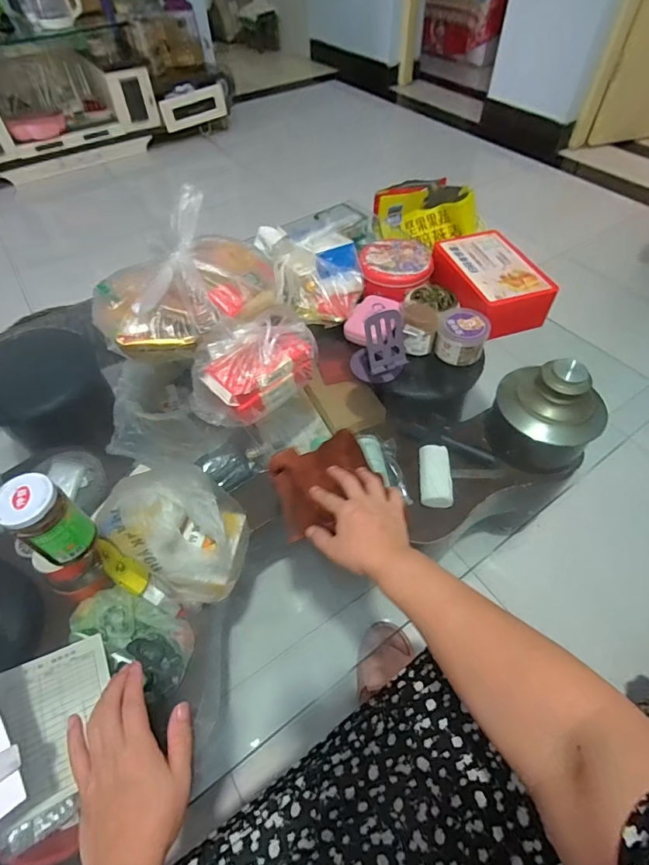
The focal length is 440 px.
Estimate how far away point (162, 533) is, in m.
0.594
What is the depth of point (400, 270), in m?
0.779
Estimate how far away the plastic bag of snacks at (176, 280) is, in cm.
70.5
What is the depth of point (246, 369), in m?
0.595
